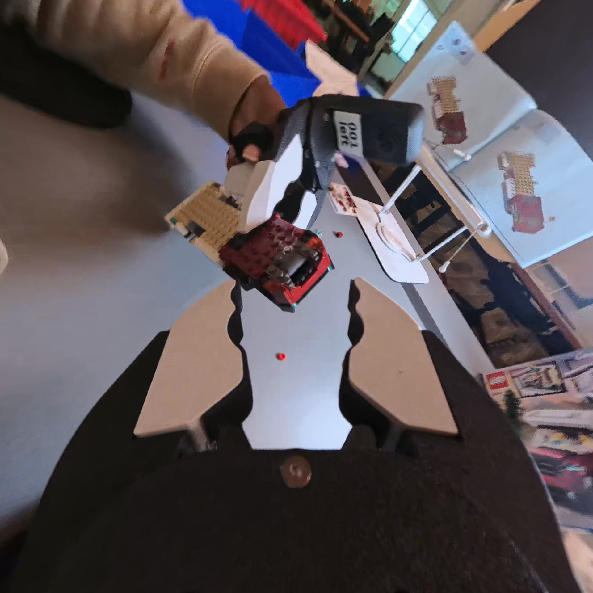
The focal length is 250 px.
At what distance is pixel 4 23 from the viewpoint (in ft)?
0.825

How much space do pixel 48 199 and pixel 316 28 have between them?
0.874 m

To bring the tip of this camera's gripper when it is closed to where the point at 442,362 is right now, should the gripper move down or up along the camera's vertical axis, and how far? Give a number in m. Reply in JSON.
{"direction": "down", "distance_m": 0.029}

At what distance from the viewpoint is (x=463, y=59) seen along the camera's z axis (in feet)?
1.282

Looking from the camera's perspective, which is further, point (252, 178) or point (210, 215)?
point (210, 215)

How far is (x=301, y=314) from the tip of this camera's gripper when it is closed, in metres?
0.168

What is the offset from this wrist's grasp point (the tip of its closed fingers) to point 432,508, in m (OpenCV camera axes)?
(0.024, 0.046, -0.100)

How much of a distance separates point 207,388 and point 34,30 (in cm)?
39.8

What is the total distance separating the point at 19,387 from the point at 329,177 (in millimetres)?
291

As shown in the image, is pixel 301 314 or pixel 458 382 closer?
pixel 458 382

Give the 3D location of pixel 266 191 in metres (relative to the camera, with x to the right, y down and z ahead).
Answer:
(-0.022, -0.075, 0.179)

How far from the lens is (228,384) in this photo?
0.071m

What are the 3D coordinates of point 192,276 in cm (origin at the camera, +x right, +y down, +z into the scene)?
(-10.6, -2.1, 25.4)

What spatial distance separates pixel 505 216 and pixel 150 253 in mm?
483

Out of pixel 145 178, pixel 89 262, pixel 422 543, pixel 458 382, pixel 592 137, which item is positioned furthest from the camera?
pixel 592 137

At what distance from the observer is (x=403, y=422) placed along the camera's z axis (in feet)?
0.202

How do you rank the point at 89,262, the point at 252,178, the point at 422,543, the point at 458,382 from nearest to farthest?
the point at 422,543, the point at 458,382, the point at 252,178, the point at 89,262

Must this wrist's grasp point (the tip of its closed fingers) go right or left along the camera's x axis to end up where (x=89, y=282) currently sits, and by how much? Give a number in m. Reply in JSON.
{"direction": "left", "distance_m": 0.167}

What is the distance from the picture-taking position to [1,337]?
0.159 m

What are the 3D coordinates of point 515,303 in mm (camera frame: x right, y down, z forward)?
(1452, 48, 1648)

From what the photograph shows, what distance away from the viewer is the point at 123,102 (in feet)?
0.998

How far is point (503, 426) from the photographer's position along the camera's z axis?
0.200 feet

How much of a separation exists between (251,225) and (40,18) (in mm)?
288

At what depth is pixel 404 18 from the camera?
14.358 feet

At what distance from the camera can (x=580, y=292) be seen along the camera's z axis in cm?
126.1

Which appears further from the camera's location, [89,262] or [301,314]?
[301,314]

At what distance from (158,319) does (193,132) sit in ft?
1.012
